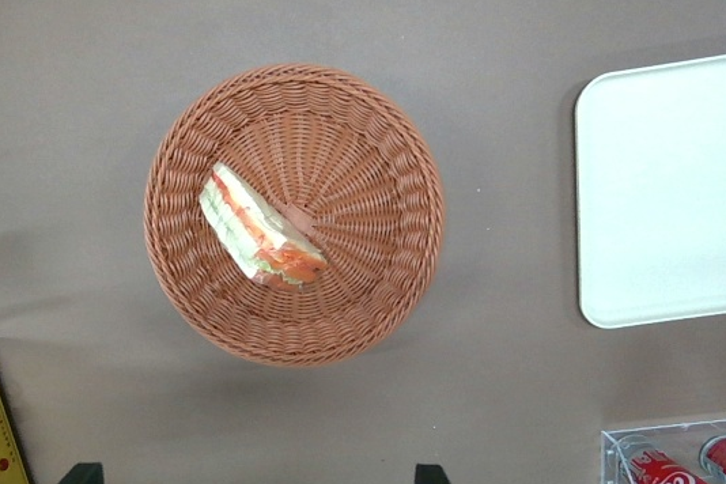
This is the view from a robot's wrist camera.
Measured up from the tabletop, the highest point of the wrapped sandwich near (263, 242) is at 0.126 metres.
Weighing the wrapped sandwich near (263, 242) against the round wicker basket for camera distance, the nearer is the wrapped sandwich.
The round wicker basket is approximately 0.289 metres in width.
